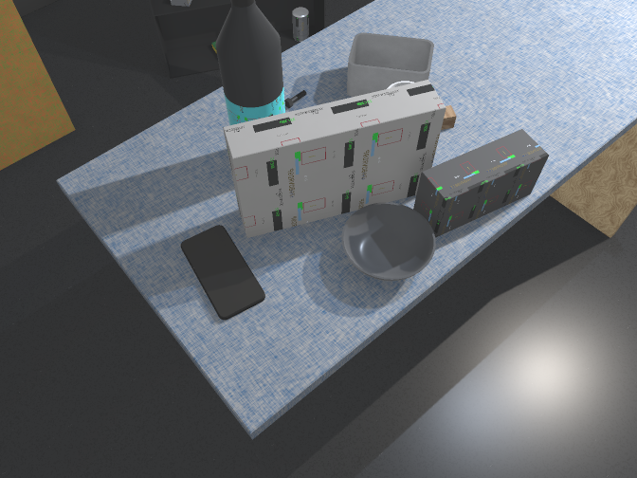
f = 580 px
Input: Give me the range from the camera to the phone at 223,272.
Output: 83.5 centimeters
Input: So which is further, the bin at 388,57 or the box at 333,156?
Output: The bin
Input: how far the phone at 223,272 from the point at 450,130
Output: 46.5 centimeters
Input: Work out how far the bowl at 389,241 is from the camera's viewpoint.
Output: 87.0 centimeters
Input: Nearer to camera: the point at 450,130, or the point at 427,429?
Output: The point at 450,130
